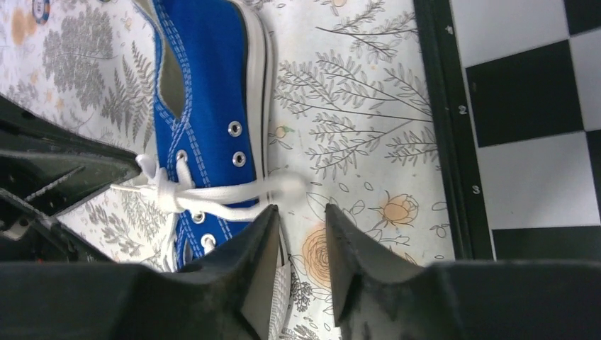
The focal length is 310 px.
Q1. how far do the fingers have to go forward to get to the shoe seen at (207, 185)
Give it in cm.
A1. About 2.1 centimetres, forward only.

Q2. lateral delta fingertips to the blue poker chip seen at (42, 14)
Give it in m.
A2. Roughly 0.311 metres left for the blue poker chip seen at (42, 14).

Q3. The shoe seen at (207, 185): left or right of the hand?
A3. For the shoe seen at (207, 185), it's left.

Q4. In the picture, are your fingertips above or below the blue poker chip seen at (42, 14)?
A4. The fingertips appear below the blue poker chip seen at (42, 14) in the picture.

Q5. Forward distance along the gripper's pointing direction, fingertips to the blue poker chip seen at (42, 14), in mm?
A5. Approximately 297 millimetres.

